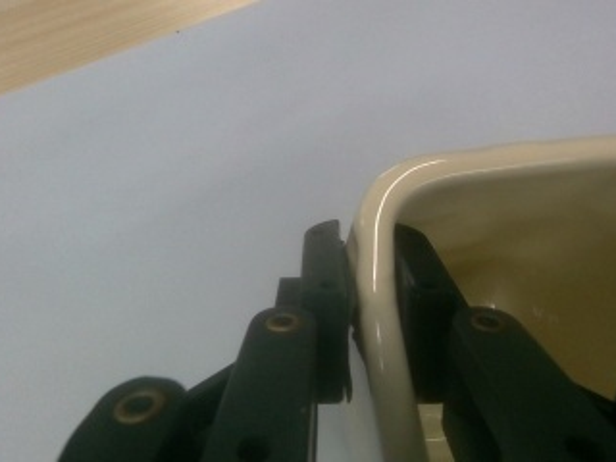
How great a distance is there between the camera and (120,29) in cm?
25.9

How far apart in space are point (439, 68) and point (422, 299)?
0.189m

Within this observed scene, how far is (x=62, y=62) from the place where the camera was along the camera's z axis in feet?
0.821

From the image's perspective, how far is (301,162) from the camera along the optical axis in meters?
0.206

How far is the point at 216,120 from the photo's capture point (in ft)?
0.698

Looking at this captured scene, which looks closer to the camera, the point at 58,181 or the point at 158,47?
the point at 58,181

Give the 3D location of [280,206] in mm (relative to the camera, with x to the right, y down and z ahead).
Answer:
(-13, -11, 198)

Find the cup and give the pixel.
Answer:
[530,289]

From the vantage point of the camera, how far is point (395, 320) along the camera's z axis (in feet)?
0.265

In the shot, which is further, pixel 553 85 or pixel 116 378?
pixel 553 85

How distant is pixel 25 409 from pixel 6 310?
1.66 inches

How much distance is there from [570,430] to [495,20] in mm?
253

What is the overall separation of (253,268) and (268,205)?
31 mm

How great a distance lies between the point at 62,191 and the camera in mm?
199

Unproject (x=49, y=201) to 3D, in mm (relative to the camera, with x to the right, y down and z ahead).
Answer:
(-120, -14, 198)

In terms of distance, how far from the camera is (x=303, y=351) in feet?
0.210

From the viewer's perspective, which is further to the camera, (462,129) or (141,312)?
(462,129)

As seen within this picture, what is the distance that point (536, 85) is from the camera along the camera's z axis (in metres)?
0.224
